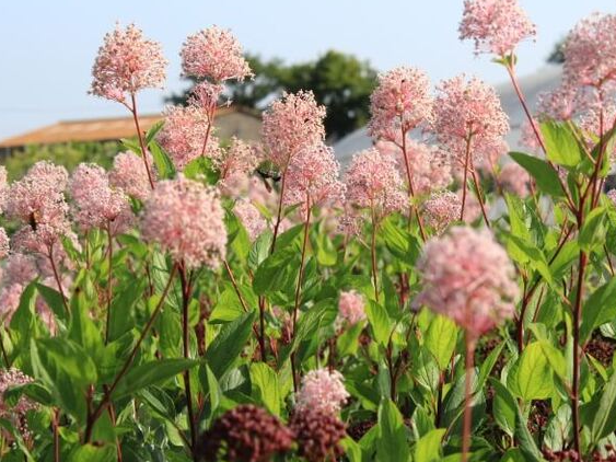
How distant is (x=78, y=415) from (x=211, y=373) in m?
0.32

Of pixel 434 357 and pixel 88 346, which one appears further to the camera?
pixel 434 357

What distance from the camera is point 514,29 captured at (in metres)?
2.83

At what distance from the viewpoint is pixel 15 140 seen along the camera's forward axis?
62.8m

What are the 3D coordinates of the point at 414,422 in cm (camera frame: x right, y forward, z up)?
(29, 261, -51)

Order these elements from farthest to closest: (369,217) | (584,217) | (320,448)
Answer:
(369,217), (584,217), (320,448)

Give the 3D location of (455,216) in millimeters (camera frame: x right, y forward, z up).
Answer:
(544, 3574, 54)

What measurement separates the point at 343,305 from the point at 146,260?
2.91 ft

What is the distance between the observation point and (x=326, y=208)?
23.7ft

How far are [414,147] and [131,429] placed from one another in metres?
2.98

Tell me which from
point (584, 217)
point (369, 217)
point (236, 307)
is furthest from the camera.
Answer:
point (369, 217)

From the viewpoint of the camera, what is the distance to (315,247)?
17.5 ft

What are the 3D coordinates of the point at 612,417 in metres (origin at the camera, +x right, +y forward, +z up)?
(0.83, 2.66, -0.51)

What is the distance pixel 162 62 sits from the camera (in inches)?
122

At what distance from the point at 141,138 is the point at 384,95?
91 cm

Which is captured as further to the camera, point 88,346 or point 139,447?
point 139,447

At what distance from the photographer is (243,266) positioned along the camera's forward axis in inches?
157

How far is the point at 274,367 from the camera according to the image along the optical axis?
11.2ft

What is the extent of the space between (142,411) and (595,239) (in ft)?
5.61

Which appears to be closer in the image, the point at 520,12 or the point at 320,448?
the point at 320,448

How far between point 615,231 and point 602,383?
0.60 meters

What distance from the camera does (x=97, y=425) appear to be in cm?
235

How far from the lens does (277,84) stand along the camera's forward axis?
78.0 m
